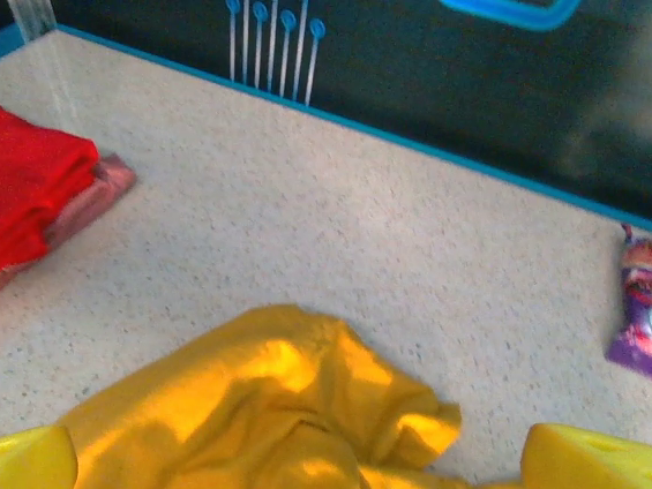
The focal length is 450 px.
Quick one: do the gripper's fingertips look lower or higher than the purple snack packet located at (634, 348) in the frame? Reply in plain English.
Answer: In the frame, the gripper's fingertips appear lower than the purple snack packet located at (634, 348).
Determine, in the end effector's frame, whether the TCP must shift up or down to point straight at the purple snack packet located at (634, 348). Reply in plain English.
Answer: In gripper coordinates, the vertical direction toward the purple snack packet located at (634, 348) is down.
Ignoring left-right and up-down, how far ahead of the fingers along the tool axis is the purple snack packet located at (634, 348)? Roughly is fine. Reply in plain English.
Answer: The axial distance from the jaws to the purple snack packet is 24 centimetres.
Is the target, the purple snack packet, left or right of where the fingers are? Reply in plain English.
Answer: For alignment with the purple snack packet, the direction of travel is right.
